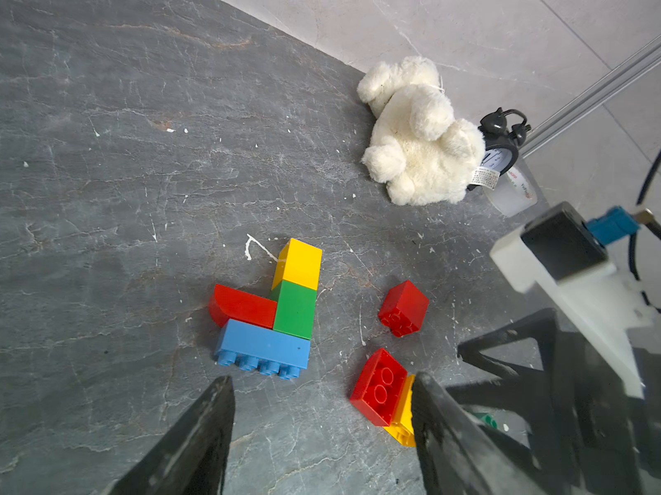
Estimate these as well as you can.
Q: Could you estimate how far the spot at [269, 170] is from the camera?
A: 307 mm
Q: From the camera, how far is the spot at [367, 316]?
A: 291 mm
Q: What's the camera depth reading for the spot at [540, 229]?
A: 159 mm
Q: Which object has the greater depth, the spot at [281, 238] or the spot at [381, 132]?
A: the spot at [381, 132]
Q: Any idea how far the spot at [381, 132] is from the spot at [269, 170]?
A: 172 mm
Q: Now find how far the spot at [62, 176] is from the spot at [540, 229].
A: 329 mm
